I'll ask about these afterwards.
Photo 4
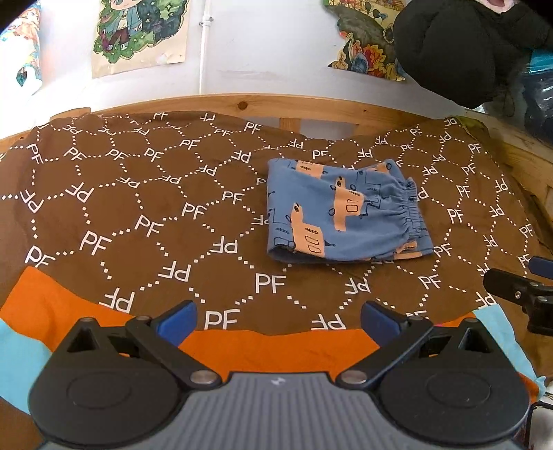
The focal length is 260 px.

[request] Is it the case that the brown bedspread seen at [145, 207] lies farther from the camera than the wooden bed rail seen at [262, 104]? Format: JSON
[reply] {"result": false}
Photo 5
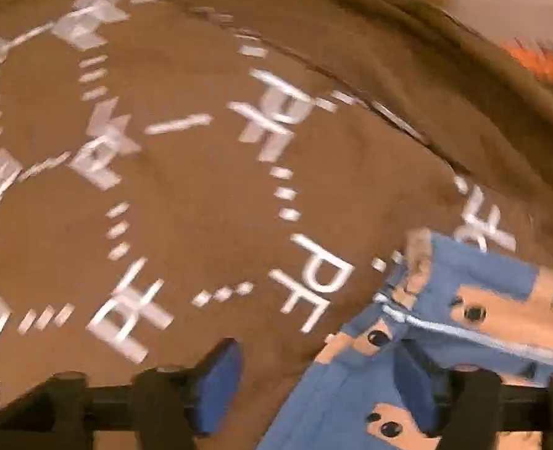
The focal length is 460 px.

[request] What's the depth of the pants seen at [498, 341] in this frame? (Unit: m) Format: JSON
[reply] {"result_m": 0.155}
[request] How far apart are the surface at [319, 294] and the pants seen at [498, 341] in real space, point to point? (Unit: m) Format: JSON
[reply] {"result_m": 0.072}
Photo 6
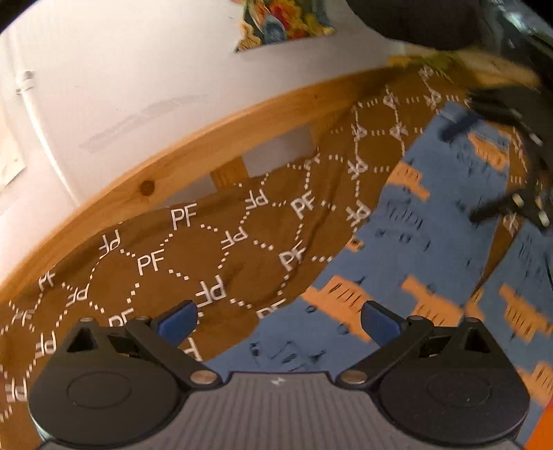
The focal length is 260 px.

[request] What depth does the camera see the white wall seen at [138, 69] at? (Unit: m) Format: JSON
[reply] {"result_m": 0.257}
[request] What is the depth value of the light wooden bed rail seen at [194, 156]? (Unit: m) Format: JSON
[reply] {"result_m": 0.299}
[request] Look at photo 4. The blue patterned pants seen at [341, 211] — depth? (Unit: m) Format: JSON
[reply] {"result_m": 0.319}
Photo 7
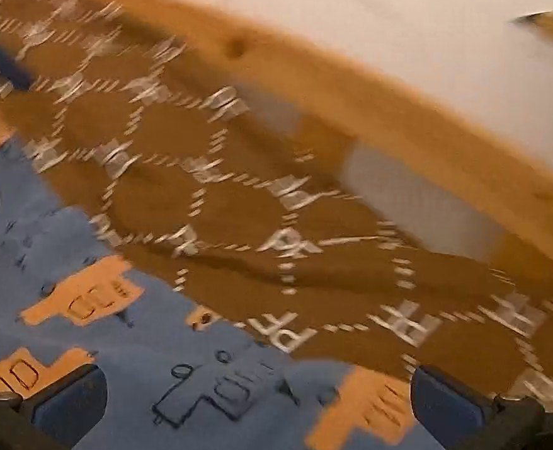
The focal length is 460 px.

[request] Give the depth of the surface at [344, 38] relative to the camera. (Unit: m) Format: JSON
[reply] {"result_m": 0.408}
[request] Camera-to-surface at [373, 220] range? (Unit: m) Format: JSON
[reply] {"result_m": 0.352}
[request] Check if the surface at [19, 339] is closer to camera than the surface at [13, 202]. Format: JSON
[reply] {"result": true}
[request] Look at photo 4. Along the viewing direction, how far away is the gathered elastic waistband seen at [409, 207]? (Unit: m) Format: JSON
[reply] {"result_m": 0.313}
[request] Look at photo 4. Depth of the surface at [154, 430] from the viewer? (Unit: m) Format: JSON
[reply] {"result_m": 0.037}
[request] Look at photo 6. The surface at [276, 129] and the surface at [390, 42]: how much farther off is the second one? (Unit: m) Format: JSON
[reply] {"result_m": 0.103}
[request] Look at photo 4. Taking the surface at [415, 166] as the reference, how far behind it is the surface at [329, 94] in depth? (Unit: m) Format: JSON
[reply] {"result_m": 0.144}
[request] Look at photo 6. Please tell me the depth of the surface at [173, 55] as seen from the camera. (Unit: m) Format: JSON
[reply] {"result_m": 0.275}
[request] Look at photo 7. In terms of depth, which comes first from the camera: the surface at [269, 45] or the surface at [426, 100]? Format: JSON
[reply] {"result": "surface at [426, 100]"}
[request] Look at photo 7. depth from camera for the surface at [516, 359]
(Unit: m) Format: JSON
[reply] {"result_m": 0.244}
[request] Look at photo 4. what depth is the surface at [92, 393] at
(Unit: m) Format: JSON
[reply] {"result_m": 0.042}
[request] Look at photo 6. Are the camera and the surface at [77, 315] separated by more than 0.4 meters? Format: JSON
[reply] {"result": false}
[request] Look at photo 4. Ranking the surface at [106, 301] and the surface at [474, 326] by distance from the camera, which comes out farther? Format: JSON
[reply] {"result": "surface at [106, 301]"}
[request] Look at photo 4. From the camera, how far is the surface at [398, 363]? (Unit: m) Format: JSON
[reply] {"result_m": 0.065}
